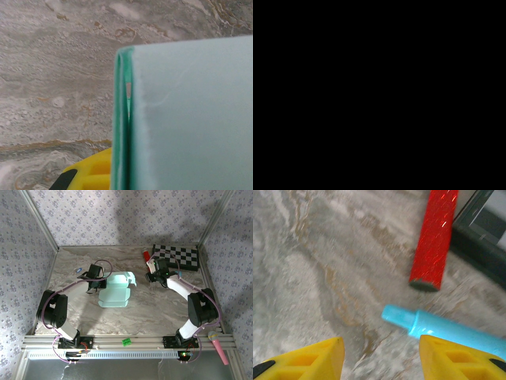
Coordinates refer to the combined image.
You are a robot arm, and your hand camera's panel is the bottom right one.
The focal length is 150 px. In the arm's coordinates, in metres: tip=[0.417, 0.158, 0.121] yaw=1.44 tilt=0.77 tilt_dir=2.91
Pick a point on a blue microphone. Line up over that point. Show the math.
Blue microphone: at (446, 329)
Spot straight below the gripper: (373, 340)
Offset right in the image ≈ 0.078 m
Offset up in the image ≈ 0.010 m
Image right, in the arm's axes = (cos(yaw), sin(yaw)) = (cos(1.44), sin(1.44)) = (0.130, 0.991)
Image up, in the arm's axes = (-sin(yaw), cos(yaw)) = (-0.991, 0.130)
Move = offset right × image right + offset up × image up = 0.078 × (0.130, 0.991) + 0.010 × (-0.991, 0.130) = (0.000, 0.079) m
Target = tip + move = (0.417, 0.158) + (0.000, 0.079) = (0.417, 0.237) m
Distance to move = √(0.000² + 0.079²) = 0.079 m
Lined up already (within 0.02 m)? 0.079 ≥ 0.02, so no
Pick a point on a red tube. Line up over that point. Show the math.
Red tube: at (433, 237)
Spot straight below the gripper: (373, 340)
Offset right in the image ≈ 0.071 m
Offset up in the image ≈ 0.117 m
Image right, in the arm's axes = (cos(yaw), sin(yaw)) = (cos(1.44), sin(1.44)) = (0.130, 0.991)
Image up, in the arm's axes = (-sin(yaw), cos(yaw)) = (-0.991, 0.130)
Move = offset right × image right + offset up × image up = 0.071 × (0.130, 0.991) + 0.117 × (-0.991, 0.130) = (-0.107, 0.086) m
Target = tip + move = (0.417, 0.158) + (-0.107, 0.086) = (0.310, 0.244) m
Distance to move = √((-0.107)² + 0.086²) = 0.137 m
Lined up already (within 0.02 m)? 0.137 ≥ 0.02, so no
